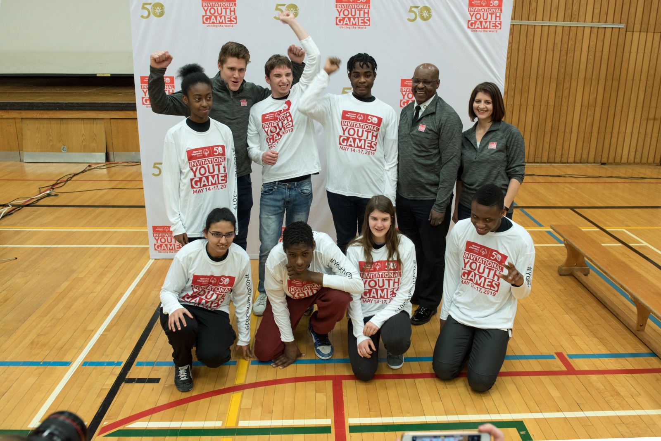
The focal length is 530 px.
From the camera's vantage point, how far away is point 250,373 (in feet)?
11.4

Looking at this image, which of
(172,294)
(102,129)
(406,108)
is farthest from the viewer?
(102,129)

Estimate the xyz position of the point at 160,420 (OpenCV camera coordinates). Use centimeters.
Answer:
(-97, 114, 301)

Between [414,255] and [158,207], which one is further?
[158,207]

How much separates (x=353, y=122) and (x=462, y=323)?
1.58 metres

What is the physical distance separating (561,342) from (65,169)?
7.81 m

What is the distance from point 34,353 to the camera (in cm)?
363

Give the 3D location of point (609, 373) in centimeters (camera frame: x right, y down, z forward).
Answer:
(184, 101, 349)

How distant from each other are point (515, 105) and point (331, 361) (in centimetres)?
699

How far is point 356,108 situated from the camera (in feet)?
12.4

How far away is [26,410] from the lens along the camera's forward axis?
10.1 feet

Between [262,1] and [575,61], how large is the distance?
21.0 feet

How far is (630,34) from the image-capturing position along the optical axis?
352 inches

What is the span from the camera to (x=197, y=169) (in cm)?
343

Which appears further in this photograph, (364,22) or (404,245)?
(364,22)

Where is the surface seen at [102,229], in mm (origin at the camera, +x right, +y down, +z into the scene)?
(-2606, 106, 6039)

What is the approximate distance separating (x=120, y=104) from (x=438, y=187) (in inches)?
267

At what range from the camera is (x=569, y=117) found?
921cm

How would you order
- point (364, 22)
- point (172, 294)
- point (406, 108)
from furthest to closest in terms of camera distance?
point (364, 22)
point (406, 108)
point (172, 294)

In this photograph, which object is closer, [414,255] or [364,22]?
[414,255]

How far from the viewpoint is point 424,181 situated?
3783 millimetres

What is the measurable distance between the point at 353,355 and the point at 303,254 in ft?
2.56

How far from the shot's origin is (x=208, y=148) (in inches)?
135
